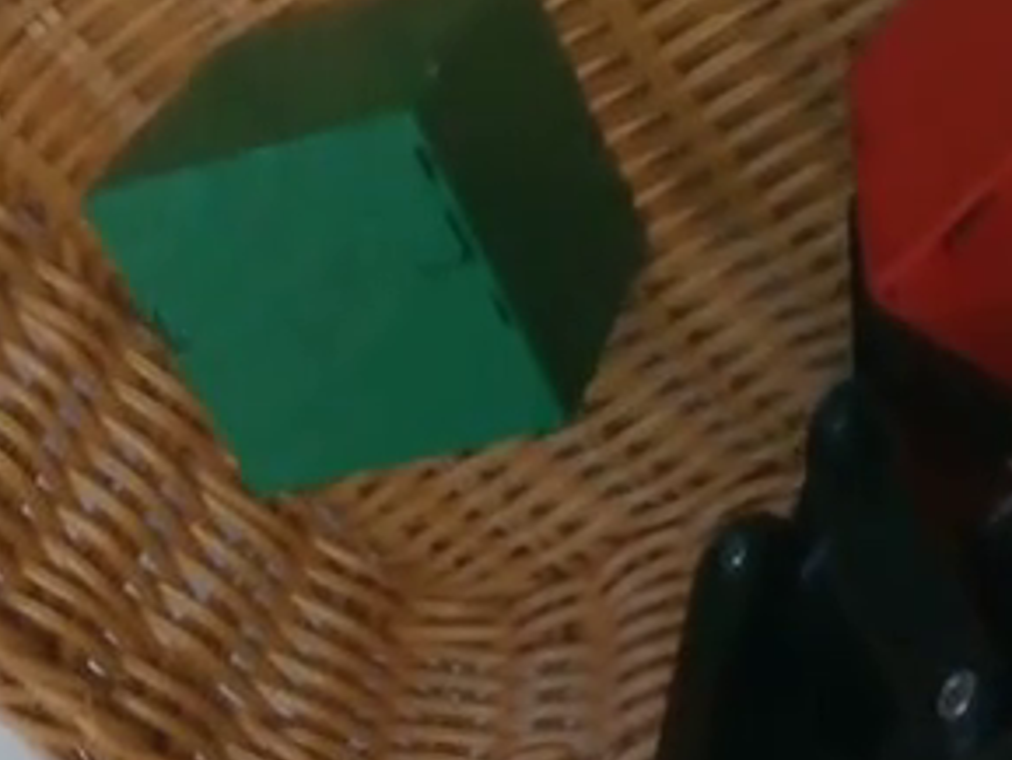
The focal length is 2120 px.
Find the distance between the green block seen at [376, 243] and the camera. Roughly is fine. ~27 centimetres
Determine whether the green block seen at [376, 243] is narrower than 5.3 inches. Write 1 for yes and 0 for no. 1
